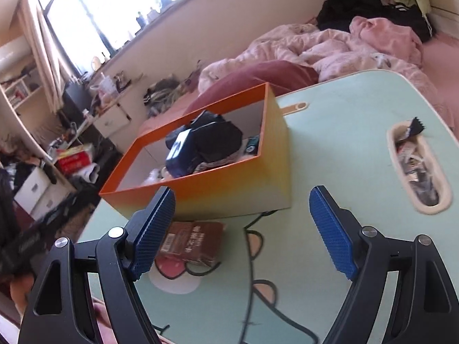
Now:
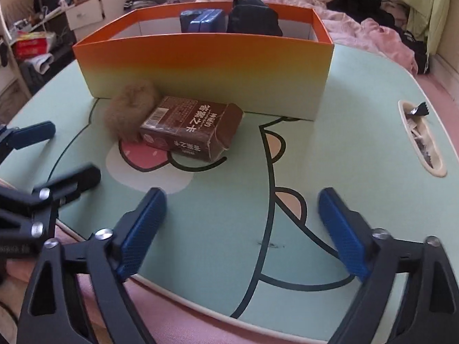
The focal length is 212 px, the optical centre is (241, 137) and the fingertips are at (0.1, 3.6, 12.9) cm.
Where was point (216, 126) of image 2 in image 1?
[202, 246]
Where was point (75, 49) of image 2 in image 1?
[100, 195]
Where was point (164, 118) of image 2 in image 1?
[173, 242]
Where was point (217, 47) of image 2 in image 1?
[187, 185]
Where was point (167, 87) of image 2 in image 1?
[173, 212]
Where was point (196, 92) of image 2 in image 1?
[193, 212]
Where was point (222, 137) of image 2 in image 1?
[209, 252]
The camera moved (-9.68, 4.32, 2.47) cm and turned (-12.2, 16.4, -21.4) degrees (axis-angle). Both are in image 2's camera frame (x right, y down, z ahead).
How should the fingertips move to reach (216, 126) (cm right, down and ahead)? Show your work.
Same point in image 1: (202, 246)
Lens distortion: too large to triangulate
Estimated depth ≈ 14.5 cm
Right of the camera = (x - centre x) · depth / focal length = (216 - 241) · 14.5 / 212 = -1.7 cm
Down from the camera = (y - centre y) · depth / focal length = (126 - 137) · 14.5 / 212 = -0.8 cm
From the fingertips = (right, down, depth) - fingertips = (-1.7, -0.8, 14.5) - (0.1, 3.6, 12.9) = (-1.8, -4.4, 1.6) cm
Would the fingertips close on that exact spot? no
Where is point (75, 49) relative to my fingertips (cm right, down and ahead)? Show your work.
Same point in image 1: (100, 195)
Lens distortion: large, but it has little effect on this depth
Corrected for the turn = (100, 195) rotated by (12.2, -16.4, 21.4) degrees = (-16, 75)
Shift in x = -16 - 75 = -91 px
Pixels from centre = -16 - 241 = -257 px
Depth = (focal length · move right - pixels from centre · move ahead) / shift = (212 · (-9.68) - (-257) · 2.47) / (-91) = (-2052.16 - (-634.79)) / (-91) = -1417.37 / (-91) = 15.6 cm
Right of the camera ≈ -17.4 cm
Down from the camera ≈ -9.3 cm
From the fingertips = (right, down, depth) - fingertips = (-17.4, -9.3, 15.6) - (0.1, 3.6, 12.9) = (-17.5, -12.9, 2.7) cm
Would the fingertips close on that exact spot? no
